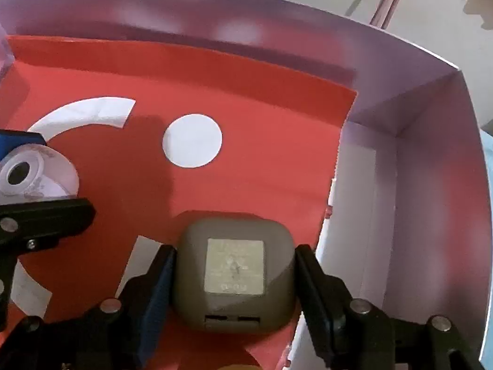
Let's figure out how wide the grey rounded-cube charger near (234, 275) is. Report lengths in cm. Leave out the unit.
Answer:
4.6
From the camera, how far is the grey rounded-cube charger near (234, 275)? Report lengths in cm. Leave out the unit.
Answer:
10.4
